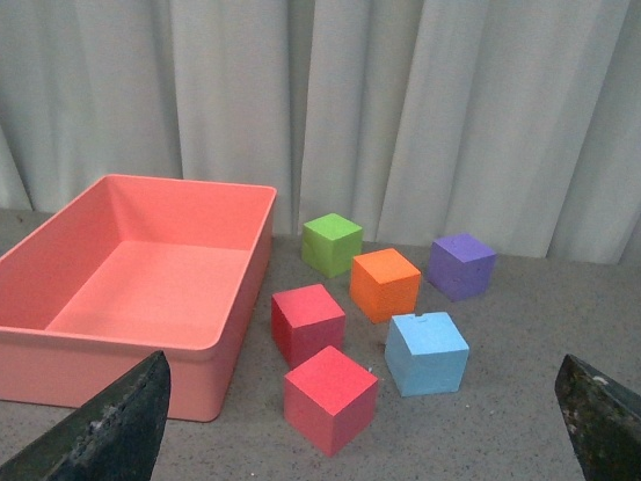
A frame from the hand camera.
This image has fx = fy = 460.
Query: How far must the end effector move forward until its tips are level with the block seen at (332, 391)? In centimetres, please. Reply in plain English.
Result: For the fingertips to be even with the block seen at (332, 391), the arm must advance 21.4 centimetres.
